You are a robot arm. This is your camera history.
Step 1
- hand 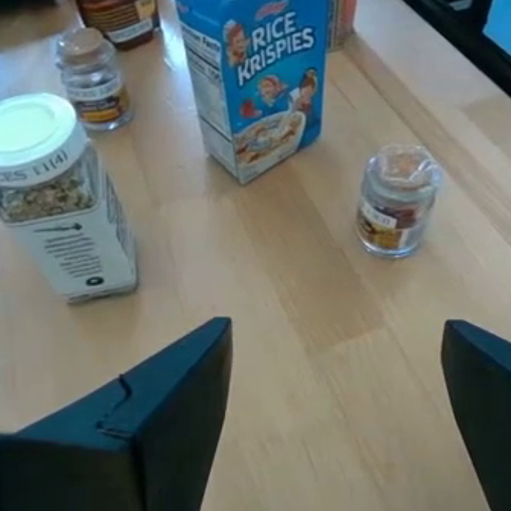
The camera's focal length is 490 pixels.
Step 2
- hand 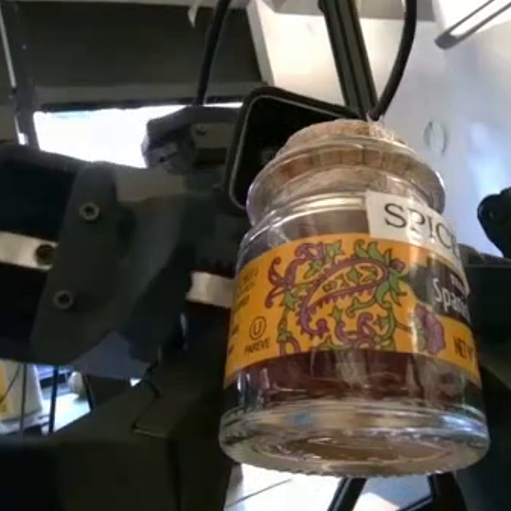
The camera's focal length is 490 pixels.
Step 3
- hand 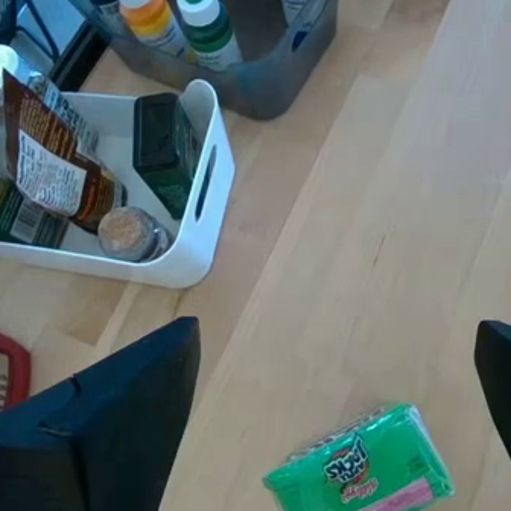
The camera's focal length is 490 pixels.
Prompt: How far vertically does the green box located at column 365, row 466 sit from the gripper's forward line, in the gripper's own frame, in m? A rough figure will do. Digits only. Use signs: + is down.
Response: 0.10

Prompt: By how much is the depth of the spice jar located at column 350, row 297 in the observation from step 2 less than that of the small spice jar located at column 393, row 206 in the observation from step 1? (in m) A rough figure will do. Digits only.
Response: 0.19

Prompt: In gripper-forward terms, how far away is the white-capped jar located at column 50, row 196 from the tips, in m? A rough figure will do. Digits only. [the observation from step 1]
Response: 0.10

